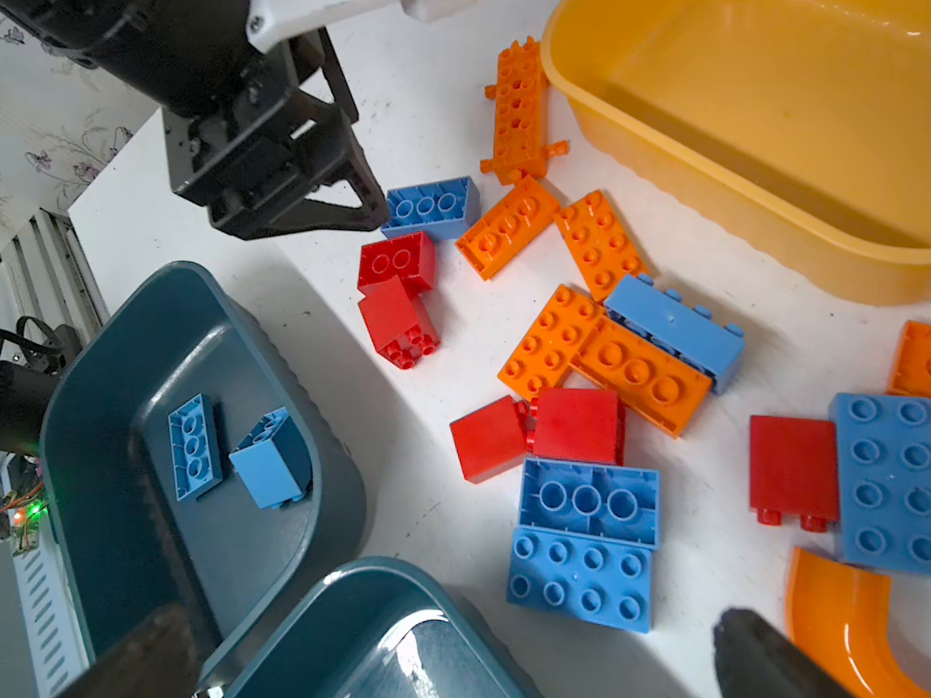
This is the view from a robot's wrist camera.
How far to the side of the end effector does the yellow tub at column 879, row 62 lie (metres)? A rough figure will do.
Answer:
0.23 meters to the right.
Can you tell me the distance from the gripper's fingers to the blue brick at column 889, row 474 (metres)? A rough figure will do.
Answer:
0.21 meters.
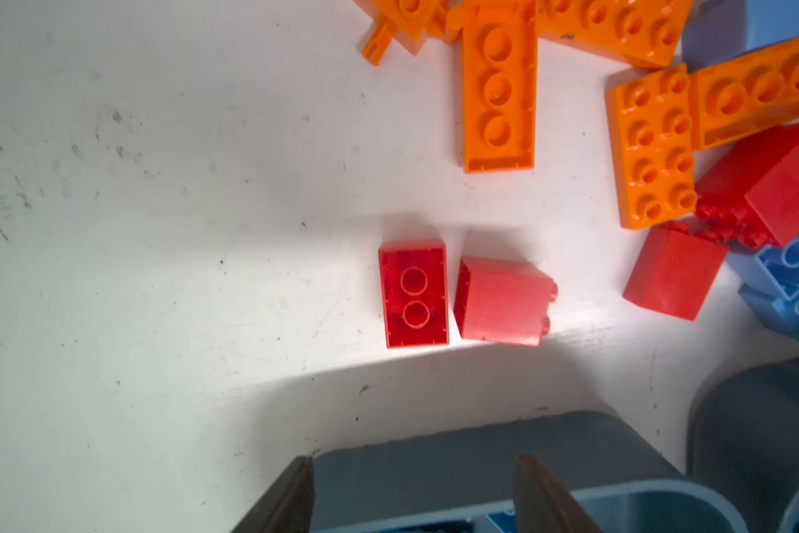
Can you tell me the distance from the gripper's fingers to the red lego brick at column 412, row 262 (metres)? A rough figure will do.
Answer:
0.09 meters.
